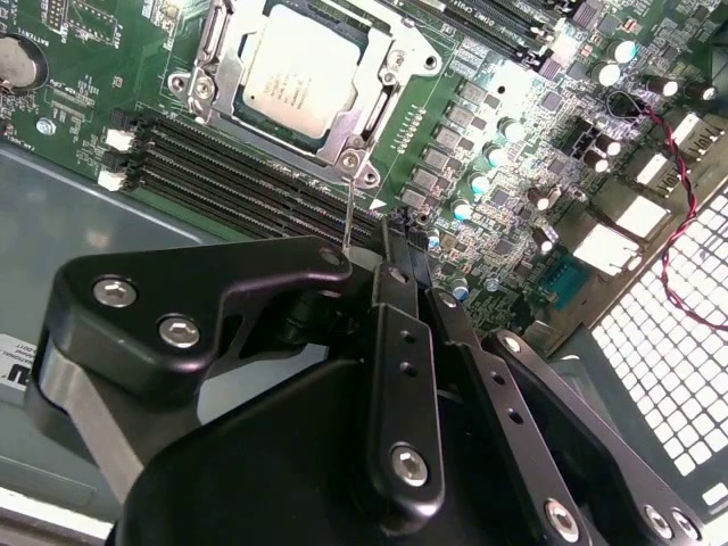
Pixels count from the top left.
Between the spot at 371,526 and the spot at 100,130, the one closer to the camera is the spot at 371,526.
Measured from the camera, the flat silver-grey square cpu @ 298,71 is eighteen centimetres away.
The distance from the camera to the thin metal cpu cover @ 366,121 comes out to nineteen centimetres.
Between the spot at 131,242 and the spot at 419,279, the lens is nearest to the spot at 419,279.
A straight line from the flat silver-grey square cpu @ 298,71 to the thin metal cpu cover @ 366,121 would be three centimetres long.
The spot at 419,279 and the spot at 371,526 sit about eight centimetres from each other.
